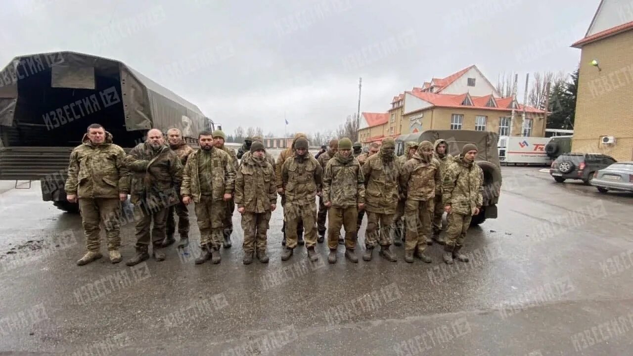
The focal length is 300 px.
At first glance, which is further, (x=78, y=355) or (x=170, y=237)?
(x=170, y=237)

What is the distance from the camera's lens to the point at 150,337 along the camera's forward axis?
100 inches

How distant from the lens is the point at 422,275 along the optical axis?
12.7ft

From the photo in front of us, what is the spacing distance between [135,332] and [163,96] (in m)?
5.54

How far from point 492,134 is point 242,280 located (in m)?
5.48

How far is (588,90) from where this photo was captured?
18.5 m

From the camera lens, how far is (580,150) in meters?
18.8

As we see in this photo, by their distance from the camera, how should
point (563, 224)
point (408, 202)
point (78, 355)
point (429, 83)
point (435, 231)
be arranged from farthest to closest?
point (429, 83) → point (563, 224) → point (435, 231) → point (408, 202) → point (78, 355)

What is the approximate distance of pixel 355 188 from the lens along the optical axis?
4.26 metres

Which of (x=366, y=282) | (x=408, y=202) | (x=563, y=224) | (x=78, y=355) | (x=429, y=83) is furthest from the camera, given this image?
(x=429, y=83)

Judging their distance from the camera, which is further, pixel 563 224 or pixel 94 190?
pixel 563 224

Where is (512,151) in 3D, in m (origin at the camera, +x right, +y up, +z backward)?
(15.71, 2.12, -24.34)

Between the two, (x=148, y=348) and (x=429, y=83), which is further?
(x=429, y=83)

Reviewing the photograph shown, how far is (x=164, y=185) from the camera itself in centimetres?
425

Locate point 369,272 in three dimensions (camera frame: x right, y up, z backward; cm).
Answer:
(69, -122, -392)

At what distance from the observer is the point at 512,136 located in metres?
24.1

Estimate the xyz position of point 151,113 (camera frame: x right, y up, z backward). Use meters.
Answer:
(-3.14, 1.22, -5.77)

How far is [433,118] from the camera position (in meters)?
32.7

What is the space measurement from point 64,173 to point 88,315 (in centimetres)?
358

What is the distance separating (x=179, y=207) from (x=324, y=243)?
2.38 m

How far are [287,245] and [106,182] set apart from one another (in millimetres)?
2532

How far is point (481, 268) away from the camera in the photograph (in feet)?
13.5

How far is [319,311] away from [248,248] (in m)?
1.57
